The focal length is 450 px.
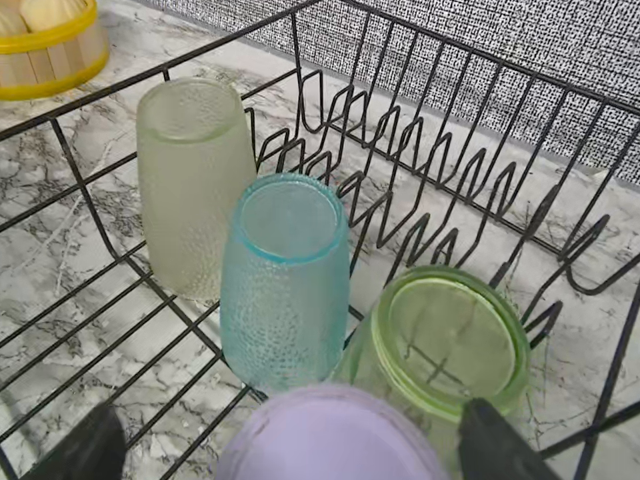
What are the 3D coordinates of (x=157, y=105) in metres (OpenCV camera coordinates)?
(-0.089, -0.069, 0.231)

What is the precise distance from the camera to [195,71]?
0.517 meters

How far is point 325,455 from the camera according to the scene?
11.9cm

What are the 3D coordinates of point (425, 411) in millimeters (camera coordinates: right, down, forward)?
(38, 57, 177)

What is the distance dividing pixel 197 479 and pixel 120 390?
64 millimetres

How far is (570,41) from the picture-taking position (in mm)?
442

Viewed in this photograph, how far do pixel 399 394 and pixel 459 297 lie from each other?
0.049m

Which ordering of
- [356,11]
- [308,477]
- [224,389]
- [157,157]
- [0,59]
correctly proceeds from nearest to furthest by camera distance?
[308,477]
[157,157]
[224,389]
[0,59]
[356,11]

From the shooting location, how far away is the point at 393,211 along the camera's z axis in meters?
0.401

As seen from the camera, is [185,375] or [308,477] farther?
[185,375]

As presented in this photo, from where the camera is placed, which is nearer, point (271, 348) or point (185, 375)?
point (271, 348)

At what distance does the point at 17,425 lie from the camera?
242mm

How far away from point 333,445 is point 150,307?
0.231 m

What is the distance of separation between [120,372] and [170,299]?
2.02 inches

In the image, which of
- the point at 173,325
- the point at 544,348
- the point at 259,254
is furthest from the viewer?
the point at 544,348

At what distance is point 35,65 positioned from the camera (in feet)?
1.413

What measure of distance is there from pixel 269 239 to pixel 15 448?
18.9cm

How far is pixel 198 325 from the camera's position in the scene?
0.307 m

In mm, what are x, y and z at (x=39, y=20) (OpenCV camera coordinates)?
(-320, -233, 459)

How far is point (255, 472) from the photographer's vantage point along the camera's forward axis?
11.5cm

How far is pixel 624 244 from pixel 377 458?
0.376 metres

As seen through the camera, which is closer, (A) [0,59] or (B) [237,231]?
(B) [237,231]

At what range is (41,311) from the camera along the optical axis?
0.305 m
